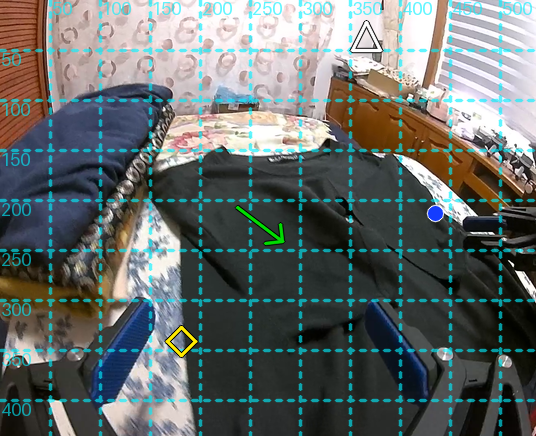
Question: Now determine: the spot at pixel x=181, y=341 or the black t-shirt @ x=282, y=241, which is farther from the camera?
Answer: black t-shirt @ x=282, y=241

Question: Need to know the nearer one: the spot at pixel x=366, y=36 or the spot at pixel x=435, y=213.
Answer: spot at pixel x=435, y=213

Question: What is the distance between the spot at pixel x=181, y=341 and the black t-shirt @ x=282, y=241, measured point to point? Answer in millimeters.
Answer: 131

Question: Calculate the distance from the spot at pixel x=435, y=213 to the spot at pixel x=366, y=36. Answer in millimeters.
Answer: 2372

